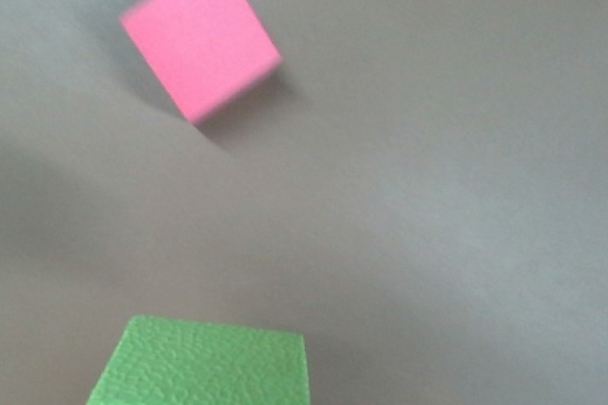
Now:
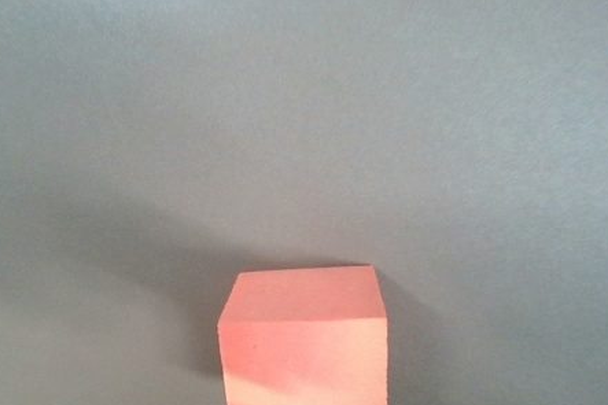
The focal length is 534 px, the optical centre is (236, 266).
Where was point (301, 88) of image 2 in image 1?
[432, 360]
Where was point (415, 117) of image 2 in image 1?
[489, 381]
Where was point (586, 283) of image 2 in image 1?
out of view
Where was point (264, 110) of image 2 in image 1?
[409, 369]
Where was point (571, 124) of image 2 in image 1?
[564, 392]
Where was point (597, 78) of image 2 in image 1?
[579, 373]
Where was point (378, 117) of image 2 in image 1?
[470, 379]
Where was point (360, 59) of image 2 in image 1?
[467, 350]
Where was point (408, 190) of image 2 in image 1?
out of view
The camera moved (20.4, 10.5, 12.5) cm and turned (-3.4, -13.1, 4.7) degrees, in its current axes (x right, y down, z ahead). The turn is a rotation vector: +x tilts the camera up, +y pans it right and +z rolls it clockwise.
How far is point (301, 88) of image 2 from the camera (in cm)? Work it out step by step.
In image 1: (432, 360)
Lens distortion: small
Without the rotation = (432, 360) rotated by (3.4, 13.1, -4.7) degrees = (591, 313)
Disparity in x = 591 - 301 = 290 px
Pixels from centre = 591 - 236 = 355 px
Depth = (focal length * move right - pixels from centre * move ahead) / disparity = (534 * 20.4 - 355 * 12.5) / 290 = (10893.6 - 4437.5) / 290 = 6456.1 / 290 = 22.3 cm
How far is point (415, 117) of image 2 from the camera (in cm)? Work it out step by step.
In image 1: (489, 381)
Lens distortion: small
Without the rotation = (489, 381) rotated by (3.4, 13.1, -4.7) degrees = (665, 334)
Disparity in x = 665 - 415 = 250 px
Pixels from centre = 665 - 236 = 429 px
Depth = (focal length * move right - pixels from centre * move ahead) / disparity = (534 * 20.4 - 429 * 12.5) / 250 = (10893.6 - 5362.5) / 250 = 5531.1 / 250 = 22.1 cm
